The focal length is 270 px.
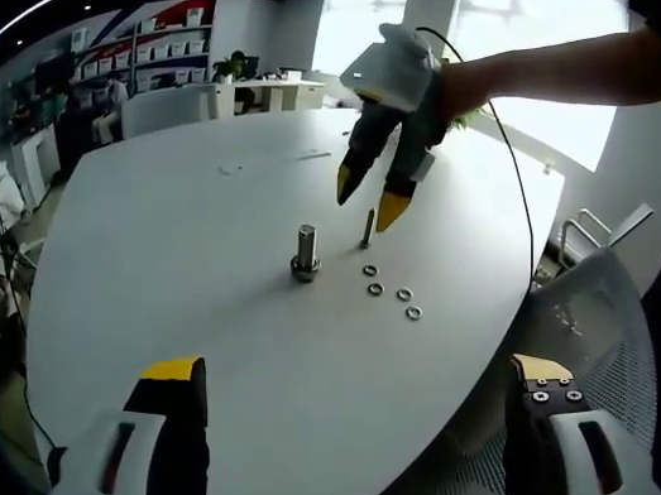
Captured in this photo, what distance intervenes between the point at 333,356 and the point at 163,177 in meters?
0.526

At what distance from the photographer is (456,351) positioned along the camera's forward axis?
0.252 meters

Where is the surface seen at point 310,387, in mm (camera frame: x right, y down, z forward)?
(-19, 123, 213)

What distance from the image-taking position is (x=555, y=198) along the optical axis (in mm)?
786

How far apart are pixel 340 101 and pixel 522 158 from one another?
276.2 cm

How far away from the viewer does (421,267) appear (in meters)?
0.359

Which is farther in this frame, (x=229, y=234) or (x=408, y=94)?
(x=229, y=234)

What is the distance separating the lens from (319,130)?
35.16 inches

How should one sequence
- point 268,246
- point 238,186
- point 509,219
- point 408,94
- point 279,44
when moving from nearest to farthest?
point 408,94, point 268,246, point 238,186, point 509,219, point 279,44

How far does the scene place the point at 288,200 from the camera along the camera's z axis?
1.527ft

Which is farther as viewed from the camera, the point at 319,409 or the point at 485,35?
the point at 485,35

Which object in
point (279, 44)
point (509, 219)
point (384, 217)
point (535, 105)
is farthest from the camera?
point (279, 44)

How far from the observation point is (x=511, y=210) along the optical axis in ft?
1.919

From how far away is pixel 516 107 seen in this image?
1.827m

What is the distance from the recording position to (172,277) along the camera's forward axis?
290 millimetres

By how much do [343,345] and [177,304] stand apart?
0.187 meters

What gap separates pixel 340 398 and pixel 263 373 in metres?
0.072

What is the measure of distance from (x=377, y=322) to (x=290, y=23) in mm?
5271

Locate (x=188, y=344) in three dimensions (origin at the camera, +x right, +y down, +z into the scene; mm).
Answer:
(-141, 95, 226)

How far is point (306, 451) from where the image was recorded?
165mm

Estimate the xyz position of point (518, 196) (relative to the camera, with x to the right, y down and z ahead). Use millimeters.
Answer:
(595, -164, 688)

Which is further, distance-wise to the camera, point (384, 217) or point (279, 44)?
point (279, 44)

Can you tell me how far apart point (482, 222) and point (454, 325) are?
0.312 m
